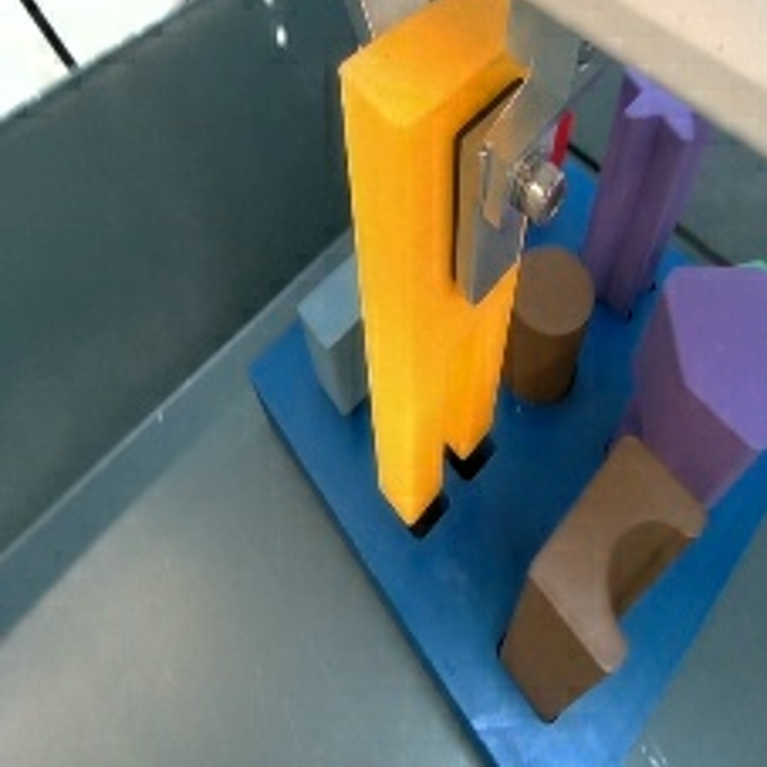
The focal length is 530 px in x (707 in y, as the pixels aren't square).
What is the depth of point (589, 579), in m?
0.14
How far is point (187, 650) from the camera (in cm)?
28.1
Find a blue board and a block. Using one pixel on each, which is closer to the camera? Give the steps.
Blue board: pixel (454, 592), depth ~ 24.3 cm
Block: pixel (434, 356), depth ~ 16.8 cm
Compare the depths: 16.8 < 24.3
Closer to the camera: block
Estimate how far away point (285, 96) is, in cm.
33.7
